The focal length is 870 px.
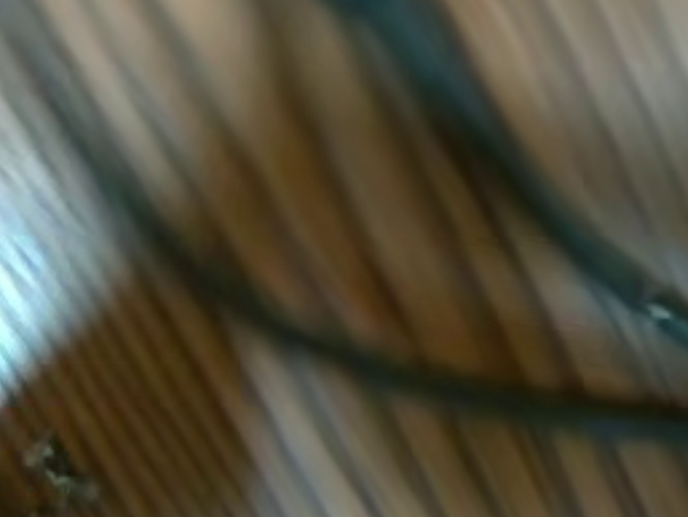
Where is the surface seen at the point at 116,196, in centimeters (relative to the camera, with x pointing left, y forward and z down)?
(2.5, 9.7, -0.7)

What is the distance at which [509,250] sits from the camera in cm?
9.3

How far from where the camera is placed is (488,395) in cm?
9.8

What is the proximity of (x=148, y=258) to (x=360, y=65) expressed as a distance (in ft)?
0.10

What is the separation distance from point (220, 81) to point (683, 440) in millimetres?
65

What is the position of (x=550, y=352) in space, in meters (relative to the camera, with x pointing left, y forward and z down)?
(-0.023, 0.096, 0.010)

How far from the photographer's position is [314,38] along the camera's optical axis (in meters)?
0.09

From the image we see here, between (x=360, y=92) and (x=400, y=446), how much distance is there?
4.0 cm

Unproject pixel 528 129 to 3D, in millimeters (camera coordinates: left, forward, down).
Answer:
(-20, 90, -14)

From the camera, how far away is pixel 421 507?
10.3 centimetres

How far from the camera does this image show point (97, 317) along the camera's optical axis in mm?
100

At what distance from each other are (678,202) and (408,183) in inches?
1.15

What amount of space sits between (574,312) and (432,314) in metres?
0.02

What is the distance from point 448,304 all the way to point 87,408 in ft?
0.14

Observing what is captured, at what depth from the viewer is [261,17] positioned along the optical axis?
0.09m

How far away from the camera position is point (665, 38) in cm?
8.7

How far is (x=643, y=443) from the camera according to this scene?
0.10 m

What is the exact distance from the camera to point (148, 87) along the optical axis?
0.09m
